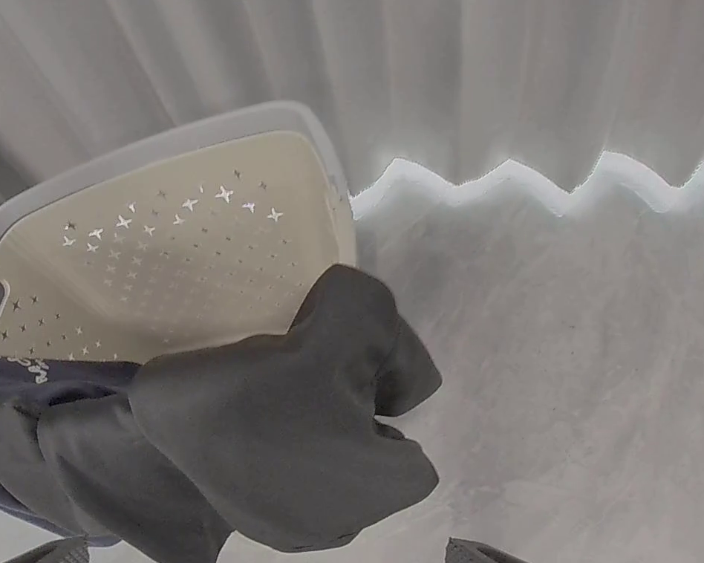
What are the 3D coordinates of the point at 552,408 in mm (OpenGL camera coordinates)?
(271, -156, -482)

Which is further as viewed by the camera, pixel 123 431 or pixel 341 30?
pixel 341 30

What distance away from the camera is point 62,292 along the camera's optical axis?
1.294 feet

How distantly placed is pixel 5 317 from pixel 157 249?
191mm

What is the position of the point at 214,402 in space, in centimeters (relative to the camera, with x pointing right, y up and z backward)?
(-6.1, -5.4, -16.1)

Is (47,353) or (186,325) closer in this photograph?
(47,353)

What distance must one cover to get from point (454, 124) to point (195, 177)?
435mm

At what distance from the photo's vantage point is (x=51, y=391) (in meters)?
0.213

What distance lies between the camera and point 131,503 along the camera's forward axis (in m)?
0.213

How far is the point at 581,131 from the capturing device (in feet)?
1.962

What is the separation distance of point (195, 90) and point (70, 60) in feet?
0.690

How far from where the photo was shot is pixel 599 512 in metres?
0.397

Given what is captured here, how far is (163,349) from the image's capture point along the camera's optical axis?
56.1 cm

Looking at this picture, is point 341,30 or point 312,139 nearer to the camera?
point 312,139

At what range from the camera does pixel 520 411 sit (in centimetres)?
48.5

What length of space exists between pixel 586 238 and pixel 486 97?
283mm

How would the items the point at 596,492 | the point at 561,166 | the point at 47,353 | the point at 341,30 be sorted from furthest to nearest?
the point at 561,166 → the point at 341,30 → the point at 596,492 → the point at 47,353

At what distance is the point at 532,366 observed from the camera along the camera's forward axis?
0.520 metres

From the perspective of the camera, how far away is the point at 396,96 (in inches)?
23.66

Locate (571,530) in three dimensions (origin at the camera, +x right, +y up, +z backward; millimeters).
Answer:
(281, -280, -389)

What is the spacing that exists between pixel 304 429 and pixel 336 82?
508mm

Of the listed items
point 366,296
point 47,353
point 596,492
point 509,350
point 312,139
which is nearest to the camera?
point 366,296

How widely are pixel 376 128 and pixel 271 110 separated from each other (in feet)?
1.173
